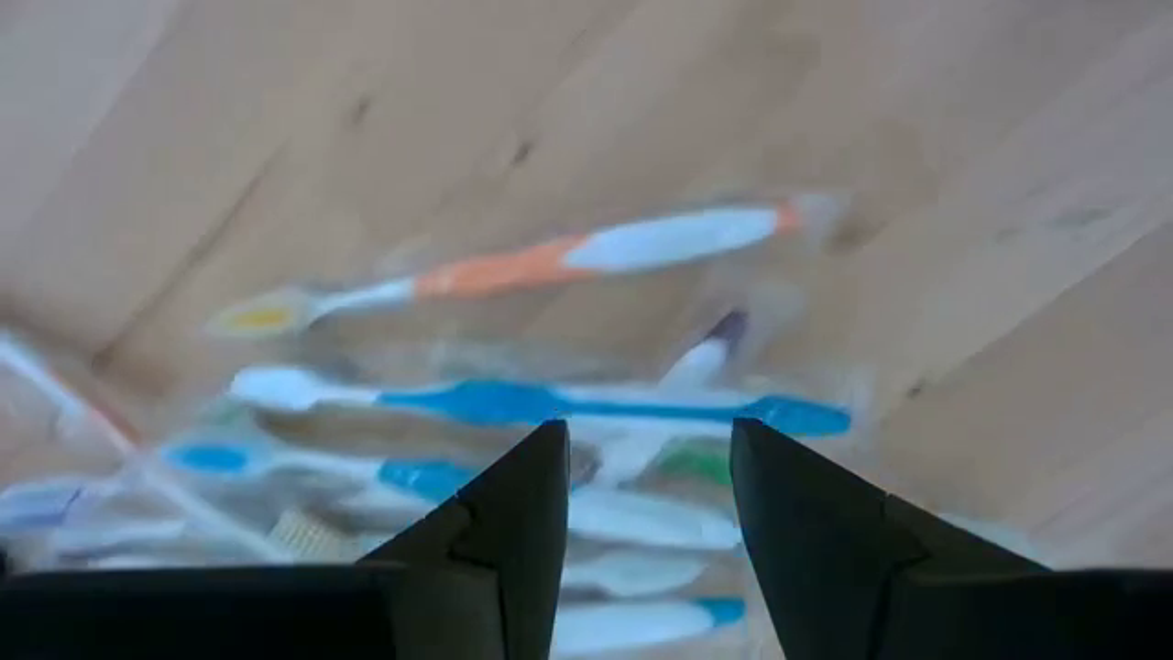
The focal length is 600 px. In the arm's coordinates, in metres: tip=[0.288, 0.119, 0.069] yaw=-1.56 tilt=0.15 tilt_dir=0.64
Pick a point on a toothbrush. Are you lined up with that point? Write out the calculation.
Toothbrush: at (642, 246)
Going straight down, the gripper lands at: (647, 342)
Error right in the image ~ -0.002 m
Error up in the image ~ 0.029 m
Image right, in the arm's axes = (cos(yaw), sin(yaw)) = (cos(-1.56), sin(-1.56)) = (0.011, -1.000)
Image up, in the arm's axes = (-sin(yaw), cos(yaw)) = (1.000, 0.011)
Move = error right * image right + error up * image up = -0.002 * (0.011, -1.000) + 0.029 * (1.000, 0.011) = (0.029, 0.002) m
New position = tip + move = (0.288, 0.119) + (0.029, 0.002) = (0.317, 0.121) m
Distance to move = sqrt(0.029**2 + 0.002**2) = 0.029 m
Lined up (within 0.02 m)? 0.029 >= 0.02, so no
